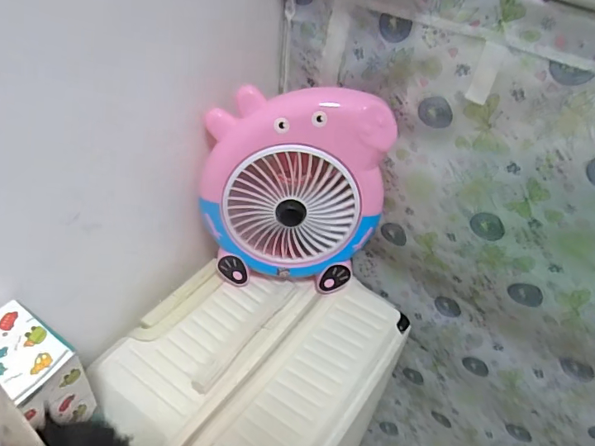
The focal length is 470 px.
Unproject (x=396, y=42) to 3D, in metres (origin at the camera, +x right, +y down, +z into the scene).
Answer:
(0.120, -0.220, 0.576)

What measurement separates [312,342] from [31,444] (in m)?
0.522

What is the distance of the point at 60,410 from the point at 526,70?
0.612 m

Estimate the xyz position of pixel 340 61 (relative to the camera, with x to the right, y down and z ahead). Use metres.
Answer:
(0.058, -0.216, 0.632)

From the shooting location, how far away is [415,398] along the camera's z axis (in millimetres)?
991

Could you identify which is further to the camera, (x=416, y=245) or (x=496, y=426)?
(x=496, y=426)

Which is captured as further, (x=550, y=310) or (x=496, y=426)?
(x=496, y=426)

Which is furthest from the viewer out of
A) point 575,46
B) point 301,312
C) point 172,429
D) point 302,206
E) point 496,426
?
point 496,426

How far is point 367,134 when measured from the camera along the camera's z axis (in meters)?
0.589

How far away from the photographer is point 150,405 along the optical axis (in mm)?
556

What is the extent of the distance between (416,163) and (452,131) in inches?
2.64

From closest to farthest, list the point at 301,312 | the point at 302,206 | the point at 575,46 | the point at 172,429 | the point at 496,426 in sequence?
the point at 575,46 → the point at 172,429 → the point at 302,206 → the point at 301,312 → the point at 496,426

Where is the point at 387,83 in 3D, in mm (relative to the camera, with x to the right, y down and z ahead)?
(117, -180, 614)

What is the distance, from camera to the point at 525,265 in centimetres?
62.8

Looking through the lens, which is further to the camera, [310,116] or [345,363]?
[345,363]

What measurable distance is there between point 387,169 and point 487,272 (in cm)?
20.1

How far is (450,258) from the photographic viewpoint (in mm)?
701

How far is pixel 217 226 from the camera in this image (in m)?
0.656

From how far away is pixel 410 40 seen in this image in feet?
1.860

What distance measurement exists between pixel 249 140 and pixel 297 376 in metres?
0.315

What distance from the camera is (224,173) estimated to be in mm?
614

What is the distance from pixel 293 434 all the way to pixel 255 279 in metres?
0.241

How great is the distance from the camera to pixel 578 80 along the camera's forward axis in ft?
1.646
